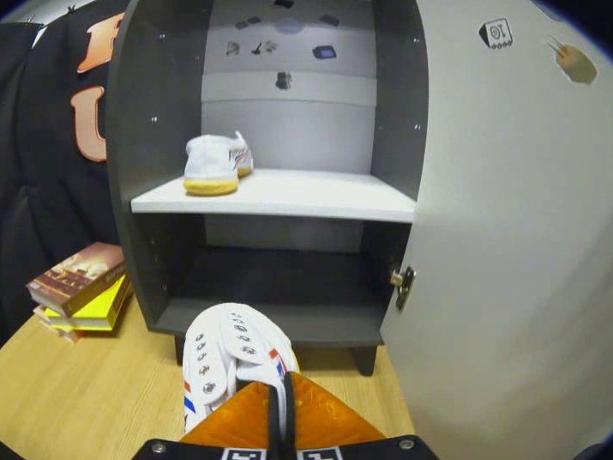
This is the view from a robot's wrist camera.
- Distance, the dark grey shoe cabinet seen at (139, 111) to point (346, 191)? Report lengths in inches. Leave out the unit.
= 12.7
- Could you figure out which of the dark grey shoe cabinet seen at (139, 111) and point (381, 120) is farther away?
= point (381, 120)
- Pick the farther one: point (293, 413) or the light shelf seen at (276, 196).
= light shelf seen at (276, 196)
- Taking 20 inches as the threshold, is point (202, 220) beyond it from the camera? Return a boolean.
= True
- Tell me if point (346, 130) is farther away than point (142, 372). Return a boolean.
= True
